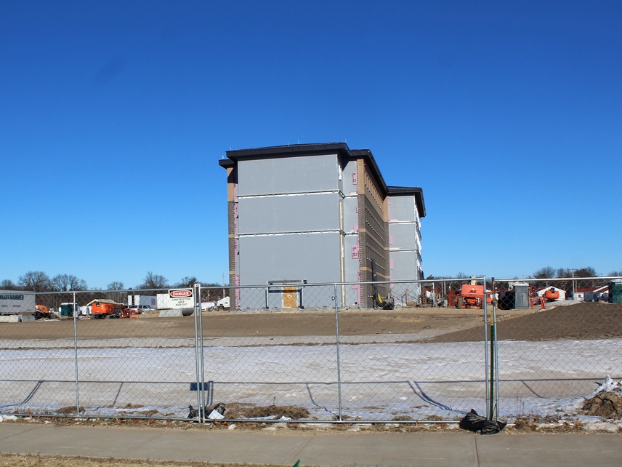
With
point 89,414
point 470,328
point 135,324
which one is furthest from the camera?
point 135,324

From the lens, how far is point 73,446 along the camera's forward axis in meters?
8.58

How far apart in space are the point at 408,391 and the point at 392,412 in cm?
214

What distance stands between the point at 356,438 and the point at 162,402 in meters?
4.94

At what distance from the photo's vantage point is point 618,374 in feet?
44.5

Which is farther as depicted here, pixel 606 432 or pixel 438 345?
pixel 438 345

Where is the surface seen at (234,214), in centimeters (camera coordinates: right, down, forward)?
(-823, -199, 6390)

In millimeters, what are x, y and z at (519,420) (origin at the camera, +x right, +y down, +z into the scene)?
(3133, 2807, 8984)

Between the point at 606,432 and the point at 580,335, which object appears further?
the point at 580,335

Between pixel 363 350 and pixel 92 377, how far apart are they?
8.88 m

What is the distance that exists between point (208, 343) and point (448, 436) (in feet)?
61.5

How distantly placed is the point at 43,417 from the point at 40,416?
2.7 inches

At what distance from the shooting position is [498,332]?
26510 mm

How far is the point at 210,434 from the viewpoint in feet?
30.0

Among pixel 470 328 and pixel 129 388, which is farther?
pixel 470 328

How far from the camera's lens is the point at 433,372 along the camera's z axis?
1480 centimetres

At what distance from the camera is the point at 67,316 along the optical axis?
179ft

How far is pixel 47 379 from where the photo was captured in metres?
15.3

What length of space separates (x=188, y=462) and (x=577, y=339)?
733 inches

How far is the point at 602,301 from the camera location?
4203cm

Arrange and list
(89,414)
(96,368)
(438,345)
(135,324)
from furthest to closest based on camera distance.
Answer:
(135,324) → (438,345) → (96,368) → (89,414)

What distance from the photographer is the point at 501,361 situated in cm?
1606

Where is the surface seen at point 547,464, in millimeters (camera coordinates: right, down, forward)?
(2825, 2756, 7160)
